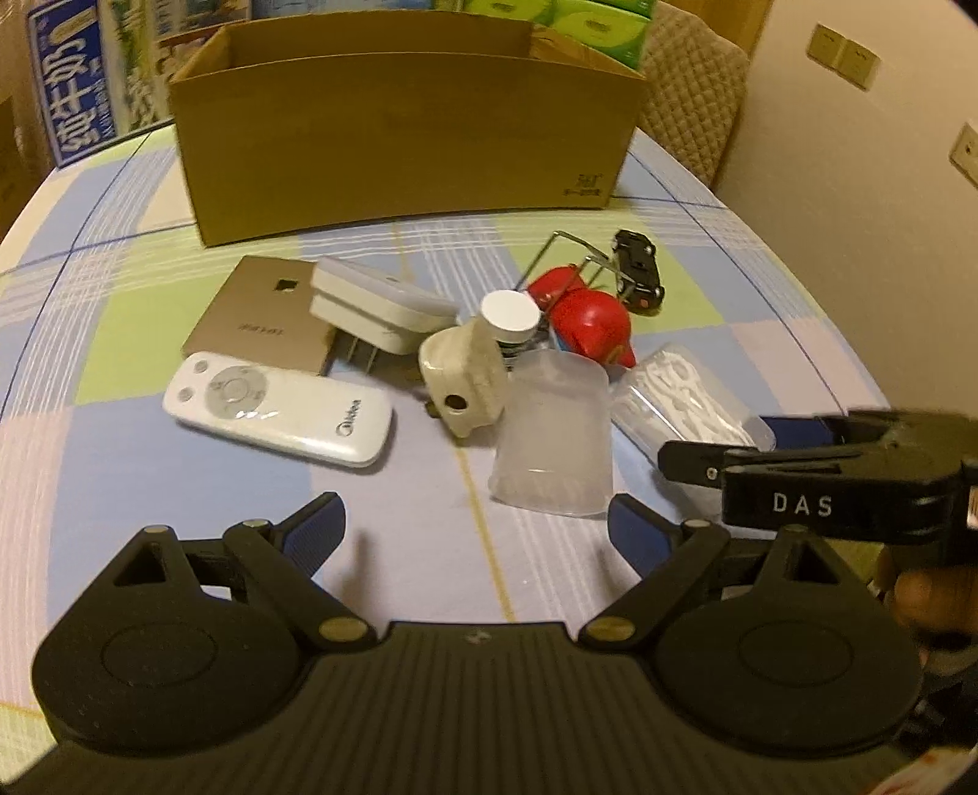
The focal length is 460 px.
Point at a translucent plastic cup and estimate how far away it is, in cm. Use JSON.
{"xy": [555, 434], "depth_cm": 21.1}
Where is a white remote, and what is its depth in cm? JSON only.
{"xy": [297, 412], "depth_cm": 19.6}
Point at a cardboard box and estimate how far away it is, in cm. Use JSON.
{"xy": [313, 120], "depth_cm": 22.9}
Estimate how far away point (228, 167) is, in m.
0.23
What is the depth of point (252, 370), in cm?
20.4
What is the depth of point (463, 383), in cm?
18.7
